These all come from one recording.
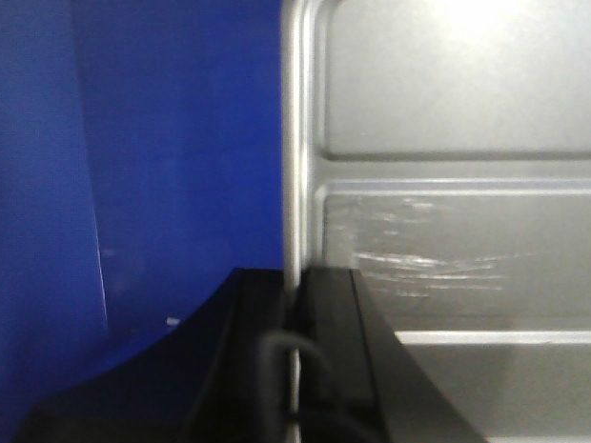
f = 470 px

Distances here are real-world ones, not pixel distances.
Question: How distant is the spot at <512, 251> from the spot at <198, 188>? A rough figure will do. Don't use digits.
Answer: two hundred three millimetres

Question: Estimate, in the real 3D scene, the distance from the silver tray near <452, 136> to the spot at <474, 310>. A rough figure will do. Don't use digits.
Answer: fifty-two millimetres

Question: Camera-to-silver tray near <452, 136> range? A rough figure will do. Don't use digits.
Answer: one hundred thirteen millimetres

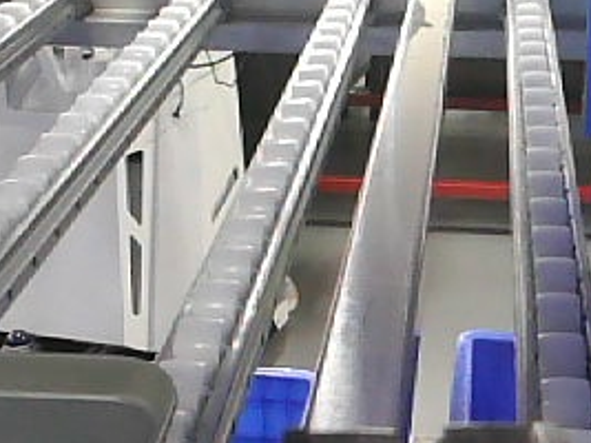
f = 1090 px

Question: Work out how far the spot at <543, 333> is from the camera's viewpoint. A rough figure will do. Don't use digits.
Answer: five hundred twenty-three millimetres

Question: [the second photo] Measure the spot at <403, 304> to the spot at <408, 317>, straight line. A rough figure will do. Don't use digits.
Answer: twelve millimetres

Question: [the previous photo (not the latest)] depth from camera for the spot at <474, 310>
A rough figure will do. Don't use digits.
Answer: one hundred thirty-five millimetres

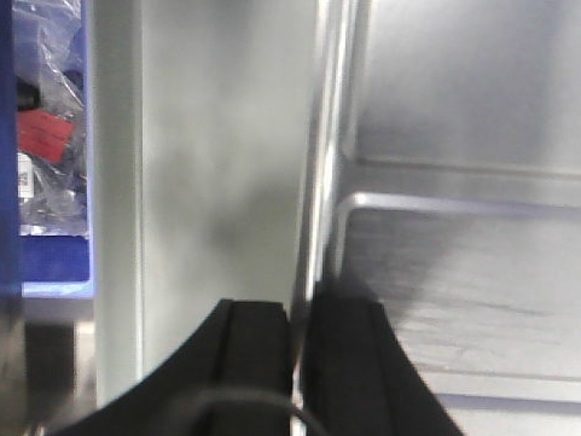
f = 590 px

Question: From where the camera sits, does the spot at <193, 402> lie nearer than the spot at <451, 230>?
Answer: yes

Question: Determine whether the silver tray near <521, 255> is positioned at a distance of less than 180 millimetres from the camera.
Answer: yes

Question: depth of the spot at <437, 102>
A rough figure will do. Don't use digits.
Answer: one hundred sixteen millimetres

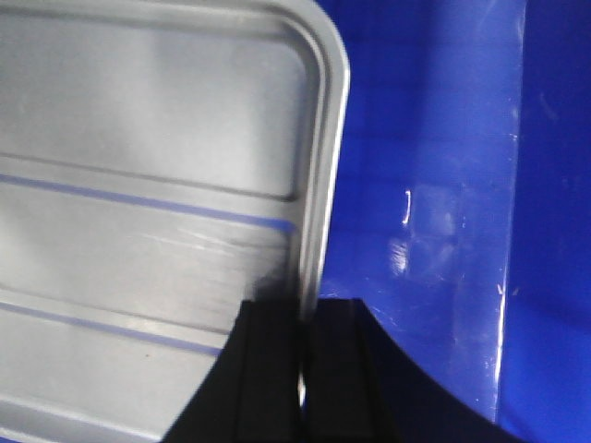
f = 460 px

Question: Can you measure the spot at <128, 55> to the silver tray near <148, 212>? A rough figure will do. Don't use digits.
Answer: forty-four millimetres

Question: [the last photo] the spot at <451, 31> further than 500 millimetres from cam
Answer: no

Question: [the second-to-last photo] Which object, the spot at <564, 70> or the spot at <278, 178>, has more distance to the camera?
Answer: the spot at <278, 178>

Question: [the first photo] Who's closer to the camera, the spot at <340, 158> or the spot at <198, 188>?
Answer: the spot at <340, 158>

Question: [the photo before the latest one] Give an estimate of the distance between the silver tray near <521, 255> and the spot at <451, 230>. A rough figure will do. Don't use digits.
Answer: sixteen millimetres

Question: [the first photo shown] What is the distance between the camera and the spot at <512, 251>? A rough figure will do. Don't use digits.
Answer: one hundred thirty millimetres

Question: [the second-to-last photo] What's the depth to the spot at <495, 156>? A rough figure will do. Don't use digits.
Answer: one hundred nineteen millimetres

